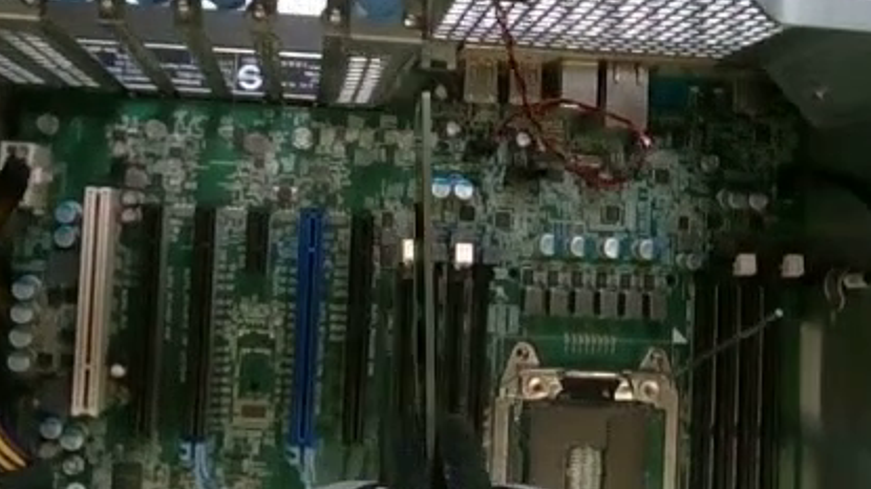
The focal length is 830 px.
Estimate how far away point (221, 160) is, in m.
0.332
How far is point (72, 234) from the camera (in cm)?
31.8
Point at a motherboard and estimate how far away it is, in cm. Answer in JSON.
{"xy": [229, 288], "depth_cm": 33.0}
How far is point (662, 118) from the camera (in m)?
0.347
